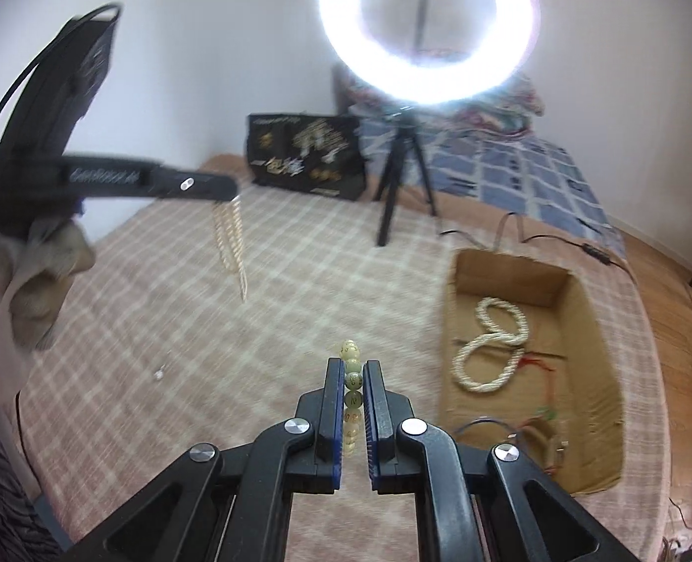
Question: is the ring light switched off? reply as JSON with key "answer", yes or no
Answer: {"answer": "no"}

Question: nearer the camera? the box located at (593,333) or the surface at (488,193)
Answer: the box located at (593,333)

Question: Would you say the surface at (455,191) or the blanket located at (147,318) is farther from the camera?
Answer: the surface at (455,191)

Question: Which of the surface at (372,275) or the point located at (159,375) is the shorter distance from the camera?
Answer: the point located at (159,375)

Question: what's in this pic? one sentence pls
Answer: A robot gripper holds a string of beads over a checkered cloth, with an open cardboard box, a lit ring light on a tripod, a black bag or box with printed designs and another robot arm holding a strand around it.

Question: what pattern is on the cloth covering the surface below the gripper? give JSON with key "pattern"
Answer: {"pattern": "checkered"}

Question: Length of the straight line joining the box located at (593,333) and the blanket located at (147,318)?
Answer: approximately 523mm

